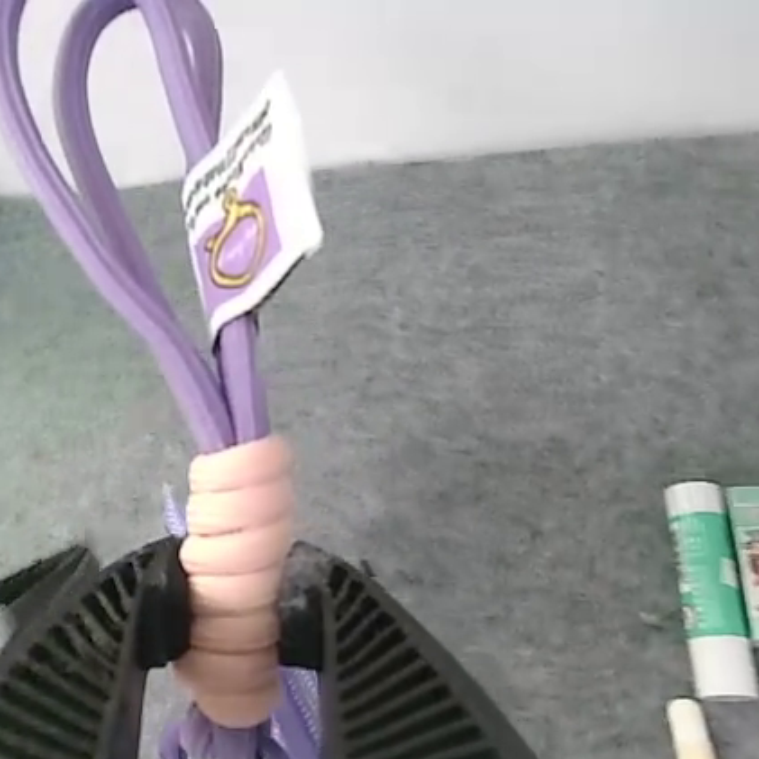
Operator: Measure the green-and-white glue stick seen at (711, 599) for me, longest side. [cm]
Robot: 7.9 centimeters
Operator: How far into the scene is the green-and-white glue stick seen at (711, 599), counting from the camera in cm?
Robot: 29.8 centimeters
